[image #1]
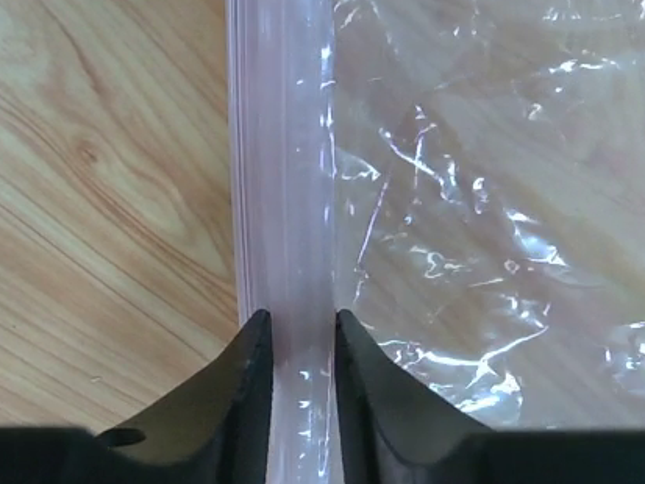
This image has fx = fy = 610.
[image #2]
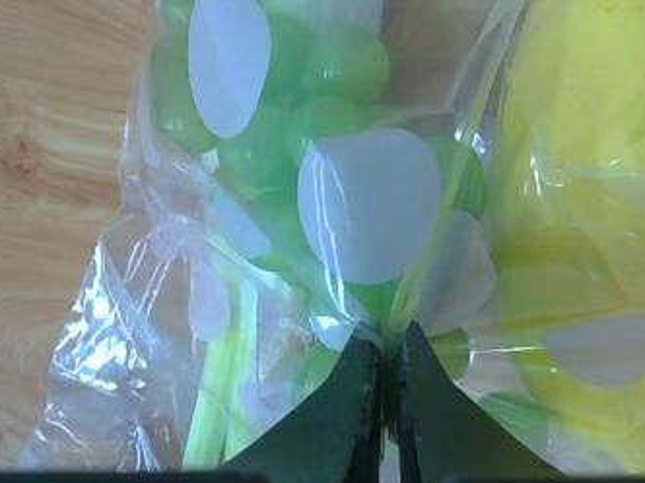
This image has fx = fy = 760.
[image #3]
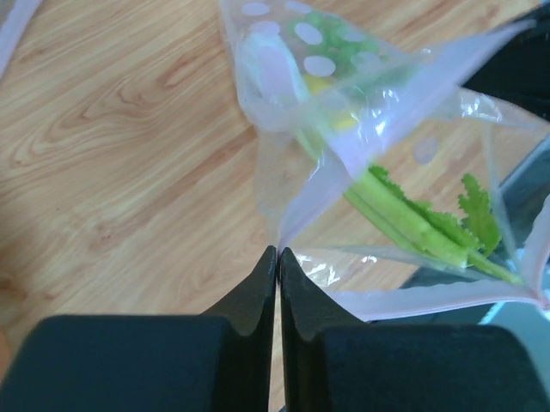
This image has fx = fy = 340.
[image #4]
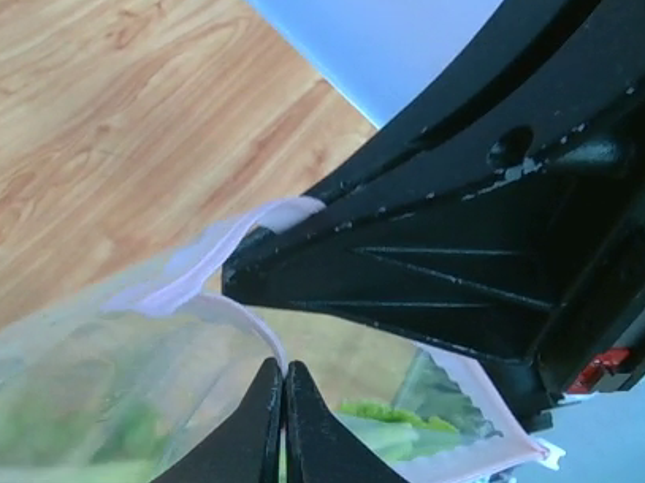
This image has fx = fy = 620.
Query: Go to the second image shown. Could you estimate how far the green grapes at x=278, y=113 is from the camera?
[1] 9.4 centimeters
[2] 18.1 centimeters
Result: 2
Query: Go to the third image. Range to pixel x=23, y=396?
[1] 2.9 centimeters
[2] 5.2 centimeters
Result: 1
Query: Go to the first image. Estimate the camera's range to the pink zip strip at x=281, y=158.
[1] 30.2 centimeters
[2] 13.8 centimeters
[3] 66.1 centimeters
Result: 2
